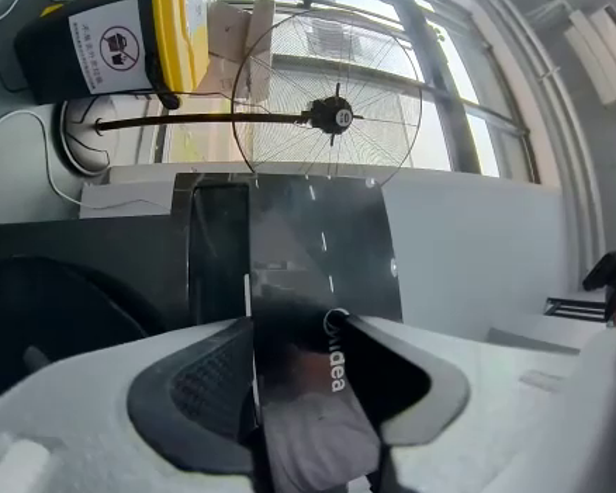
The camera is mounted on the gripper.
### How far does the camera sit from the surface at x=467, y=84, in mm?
I'd estimate 1930 millimeters.

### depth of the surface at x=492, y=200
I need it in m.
1.369 meters or so.

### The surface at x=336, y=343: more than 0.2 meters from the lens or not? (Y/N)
N

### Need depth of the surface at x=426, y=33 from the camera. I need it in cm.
It's about 164.6 centimeters away.

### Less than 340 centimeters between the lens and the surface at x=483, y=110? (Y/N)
Y

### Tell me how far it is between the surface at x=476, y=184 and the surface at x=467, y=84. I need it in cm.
Roughly 197.0 centimeters.

